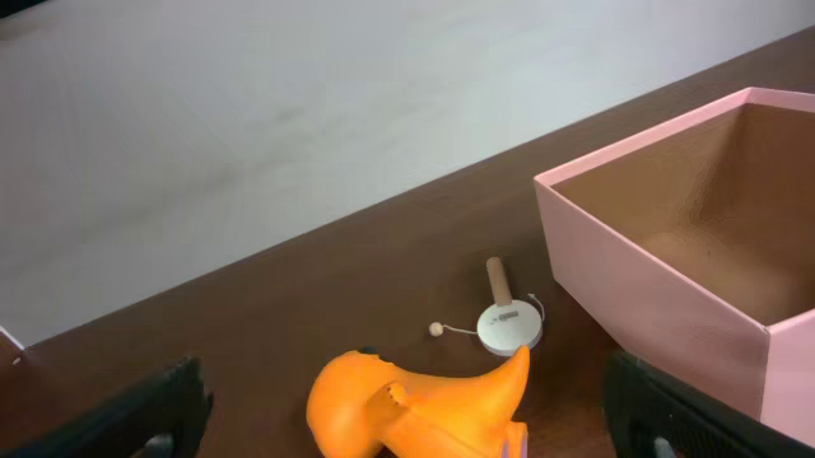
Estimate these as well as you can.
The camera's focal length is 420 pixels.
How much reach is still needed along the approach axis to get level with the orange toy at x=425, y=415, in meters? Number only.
0.082
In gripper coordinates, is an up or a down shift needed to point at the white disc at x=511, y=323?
down
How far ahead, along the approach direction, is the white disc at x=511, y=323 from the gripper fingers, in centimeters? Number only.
18.7
